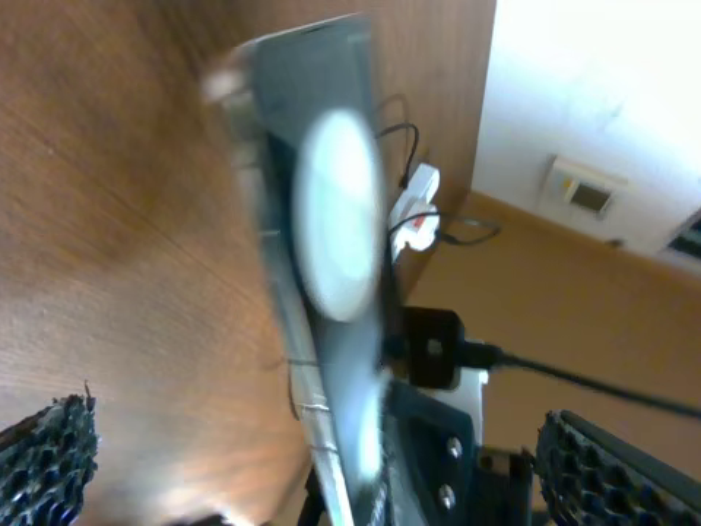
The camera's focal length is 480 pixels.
Operator: How far away from the viewer does the surface at (662,399) sit? Reply in plain English.
Robot: The surface at (662,399) sits 89.2 centimetres from the camera.
Operator: What's the camera's distance to the surface at (145,256)? Reply in plain English.
Robot: The surface at (145,256) lies at roughly 26.3 centimetres from the camera.
Operator: Tell me the distance from the viewpoint to the surface at (657,50). Reply in plain English.
Robot: The surface at (657,50) sits 56.5 centimetres from the camera.
Operator: If I'm looking through this camera, how far away is the surface at (235,303)? Reply in plain English.
Robot: Judging by eye, the surface at (235,303) is 37.8 centimetres from the camera.
Operator: What's the z-distance of the surface at (555,155) from the camera? Reply in plain English.
Robot: Looking through the camera, the surface at (555,155) is about 83.4 centimetres away.
Operator: The surface at (145,256) is how far from the surface at (66,460)? Reply in plain English.
Robot: As the crow flies, the surface at (66,460) to the surface at (145,256) is 19.6 centimetres.
